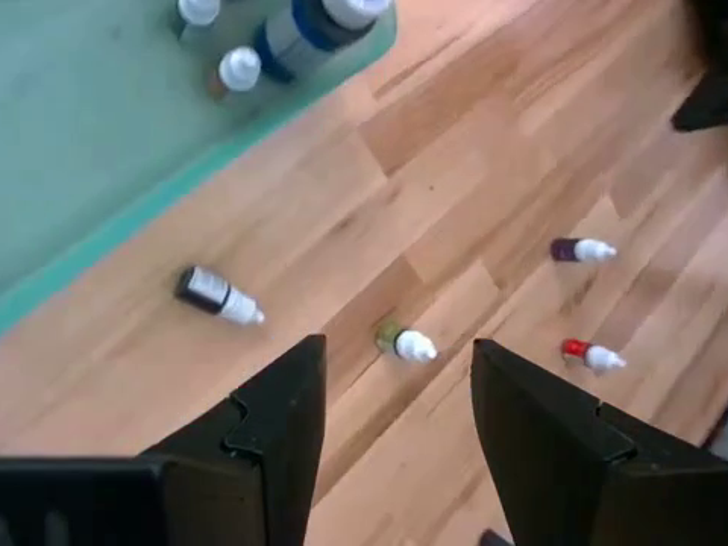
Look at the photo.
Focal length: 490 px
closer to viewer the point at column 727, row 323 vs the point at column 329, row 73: The point at column 329, row 73.
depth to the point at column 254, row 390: 78 millimetres.
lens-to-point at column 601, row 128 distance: 405 millimetres.
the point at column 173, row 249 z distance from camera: 255 millimetres.
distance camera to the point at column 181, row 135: 252 millimetres.
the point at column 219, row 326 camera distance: 269 millimetres.
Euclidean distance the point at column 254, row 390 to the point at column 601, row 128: 415 millimetres.
